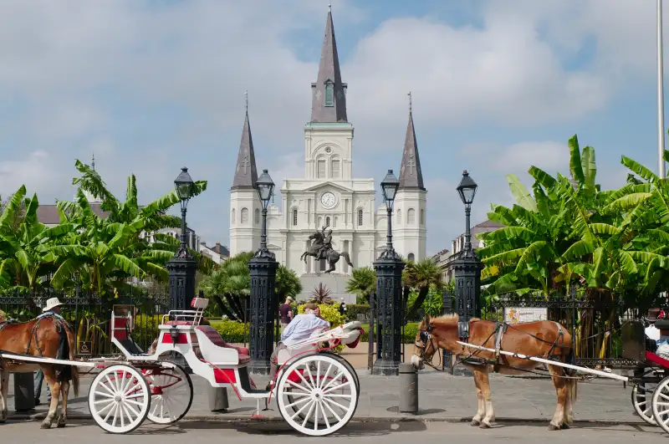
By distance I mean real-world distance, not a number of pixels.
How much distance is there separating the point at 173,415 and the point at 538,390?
7.27 meters

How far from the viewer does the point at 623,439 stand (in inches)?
338

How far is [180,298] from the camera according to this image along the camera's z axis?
16.2 meters

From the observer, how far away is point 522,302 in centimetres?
1535

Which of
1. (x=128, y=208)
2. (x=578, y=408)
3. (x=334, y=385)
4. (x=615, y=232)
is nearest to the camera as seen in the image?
(x=334, y=385)

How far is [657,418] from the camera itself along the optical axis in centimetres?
836

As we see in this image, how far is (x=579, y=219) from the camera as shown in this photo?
16.0 metres

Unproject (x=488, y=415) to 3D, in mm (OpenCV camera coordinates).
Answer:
(2034, 2546, 9297)

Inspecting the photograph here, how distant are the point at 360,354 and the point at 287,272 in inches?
713

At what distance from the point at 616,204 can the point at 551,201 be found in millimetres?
1657

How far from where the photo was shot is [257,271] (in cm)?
1581

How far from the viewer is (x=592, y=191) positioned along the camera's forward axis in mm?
17266

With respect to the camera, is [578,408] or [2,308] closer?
[578,408]

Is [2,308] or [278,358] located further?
[2,308]

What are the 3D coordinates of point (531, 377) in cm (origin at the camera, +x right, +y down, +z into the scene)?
(428, 338, 1534)

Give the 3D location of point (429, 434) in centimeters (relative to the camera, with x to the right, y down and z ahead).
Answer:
(120, 269, 895)

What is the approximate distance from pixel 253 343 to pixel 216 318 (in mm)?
33305

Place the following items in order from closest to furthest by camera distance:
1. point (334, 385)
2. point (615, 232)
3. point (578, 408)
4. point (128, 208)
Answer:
point (334, 385)
point (578, 408)
point (615, 232)
point (128, 208)

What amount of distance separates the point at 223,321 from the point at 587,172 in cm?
1461

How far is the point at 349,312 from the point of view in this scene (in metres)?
36.0

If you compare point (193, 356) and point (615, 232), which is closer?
point (193, 356)

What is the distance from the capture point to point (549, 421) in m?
9.80

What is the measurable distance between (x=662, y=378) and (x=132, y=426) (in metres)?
6.63
